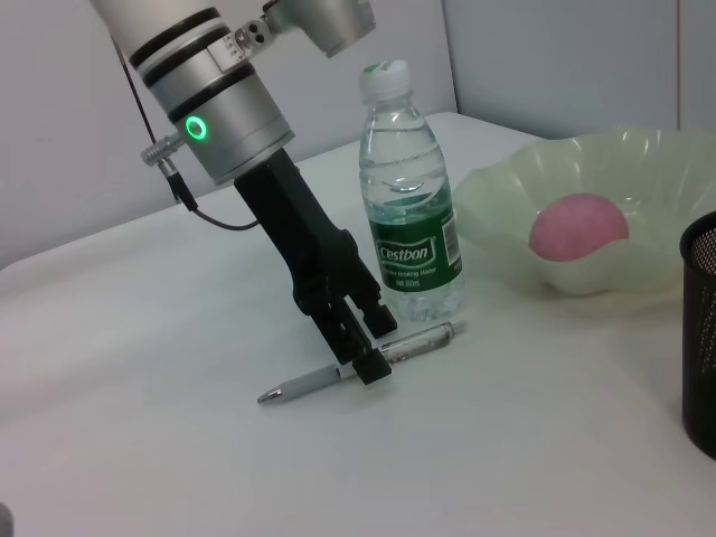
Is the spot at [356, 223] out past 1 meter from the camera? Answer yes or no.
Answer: no
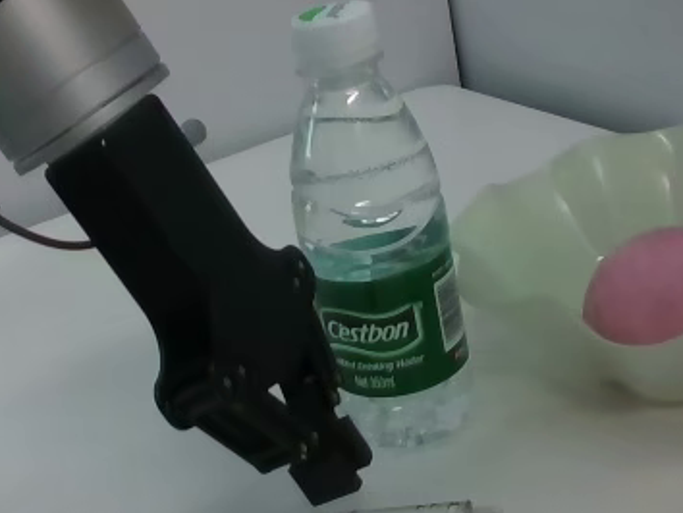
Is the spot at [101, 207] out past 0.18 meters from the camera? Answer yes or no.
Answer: yes
